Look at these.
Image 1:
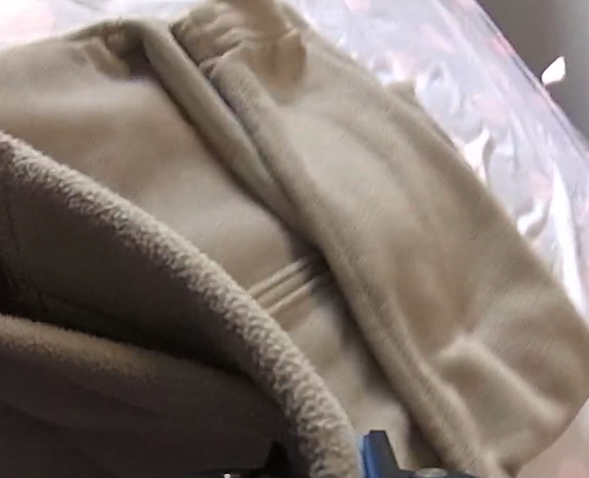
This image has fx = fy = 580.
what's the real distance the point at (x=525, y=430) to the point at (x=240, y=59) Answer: 379 millimeters.
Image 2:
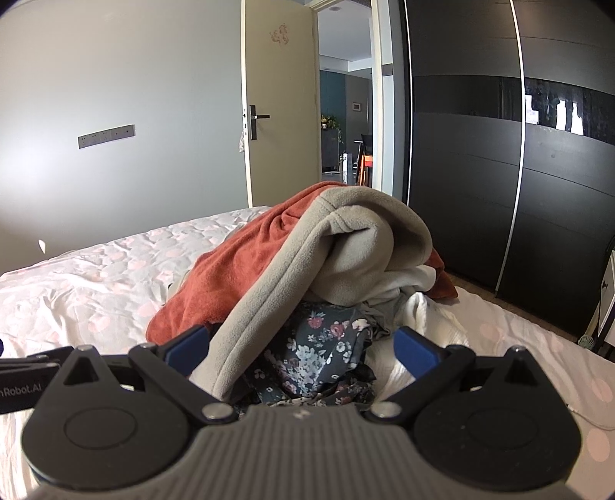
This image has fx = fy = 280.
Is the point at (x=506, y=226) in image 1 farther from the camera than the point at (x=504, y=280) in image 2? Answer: No.
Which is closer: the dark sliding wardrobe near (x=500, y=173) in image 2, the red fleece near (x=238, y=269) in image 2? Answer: The red fleece.
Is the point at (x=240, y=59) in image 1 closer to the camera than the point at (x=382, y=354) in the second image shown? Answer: No.
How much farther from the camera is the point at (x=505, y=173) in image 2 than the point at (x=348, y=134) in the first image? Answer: 742 millimeters.
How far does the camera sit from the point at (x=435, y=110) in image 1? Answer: 721 millimeters.
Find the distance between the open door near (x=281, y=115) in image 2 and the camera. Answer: 2017 millimeters.
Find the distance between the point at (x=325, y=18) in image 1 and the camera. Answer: 707 millimeters.
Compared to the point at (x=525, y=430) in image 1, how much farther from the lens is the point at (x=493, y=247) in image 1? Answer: 78 millimeters.
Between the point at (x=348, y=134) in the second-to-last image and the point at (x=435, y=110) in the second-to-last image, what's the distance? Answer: 285 millimeters.
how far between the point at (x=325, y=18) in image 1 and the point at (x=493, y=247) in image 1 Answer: 387 millimeters.
